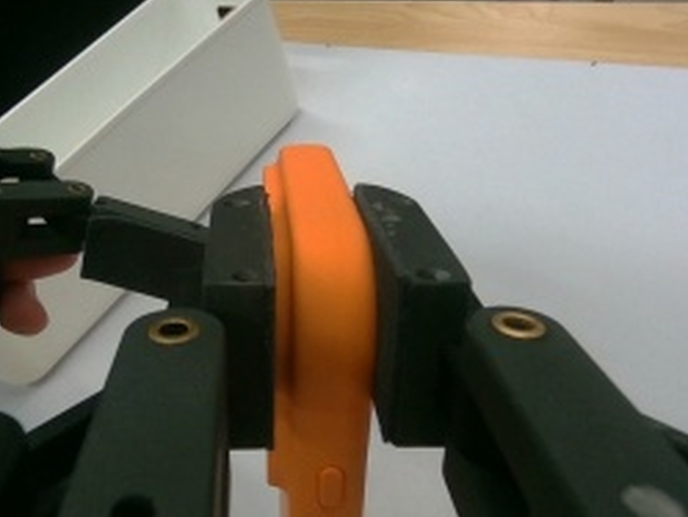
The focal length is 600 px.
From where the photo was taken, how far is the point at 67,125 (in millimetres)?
379

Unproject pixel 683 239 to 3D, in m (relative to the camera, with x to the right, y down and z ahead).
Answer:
(0.147, -0.009, 0.282)

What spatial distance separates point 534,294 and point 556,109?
0.133m

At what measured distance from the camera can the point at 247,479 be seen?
0.843 ft

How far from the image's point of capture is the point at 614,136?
0.334 meters

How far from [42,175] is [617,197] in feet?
0.851

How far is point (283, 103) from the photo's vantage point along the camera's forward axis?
0.409 meters

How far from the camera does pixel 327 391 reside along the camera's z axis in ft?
0.296

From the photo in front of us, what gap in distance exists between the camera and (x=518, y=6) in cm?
48.3

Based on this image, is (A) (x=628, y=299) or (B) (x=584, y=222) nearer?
(A) (x=628, y=299)

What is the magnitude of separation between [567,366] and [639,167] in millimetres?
280

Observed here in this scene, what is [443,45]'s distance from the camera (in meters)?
0.476

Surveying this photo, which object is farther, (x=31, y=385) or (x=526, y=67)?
(x=526, y=67)

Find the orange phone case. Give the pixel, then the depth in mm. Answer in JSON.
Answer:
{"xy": [316, 335], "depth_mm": 87}

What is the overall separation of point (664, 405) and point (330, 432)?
18.9 cm

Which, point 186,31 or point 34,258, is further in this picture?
point 186,31

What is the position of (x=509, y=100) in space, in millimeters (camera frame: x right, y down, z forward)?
(98, -96, 377)

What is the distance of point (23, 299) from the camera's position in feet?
0.550
